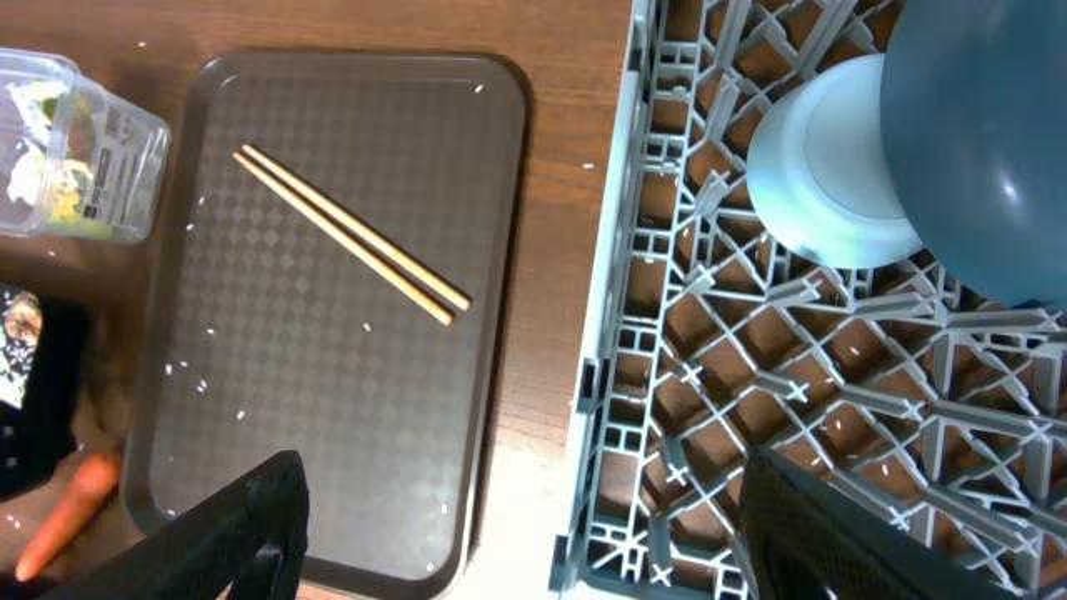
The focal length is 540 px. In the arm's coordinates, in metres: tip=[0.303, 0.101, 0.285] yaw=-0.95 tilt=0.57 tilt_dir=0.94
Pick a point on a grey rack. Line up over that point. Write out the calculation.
Grey rack: pixel (864, 369)
Where the gripper would land: (613, 391)
Gap right in the image ≈ 0.160 m
Gap up in the image ≈ 0.015 m
Image right, in the arm's axes = (cos(yaw), sin(yaw)) = (cos(-0.95), sin(-0.95)) = (0.582, -0.813)
Image up, in the arm's axes = (-sin(yaw), cos(yaw)) = (0.813, 0.582)
Move = gap right · image right + gap up · image up = 0.160 · (0.582, -0.813) + 0.015 · (0.813, 0.582) = (0.105, -0.121) m
Goal = tip + move = (0.303, 0.101) + (0.105, -0.121) = (0.408, -0.020) m
Length of the move = √(0.105² + (-0.121)²) = 0.160 m
Lined up before the move (within 0.02 m)? 0.160 ≥ 0.02, so no
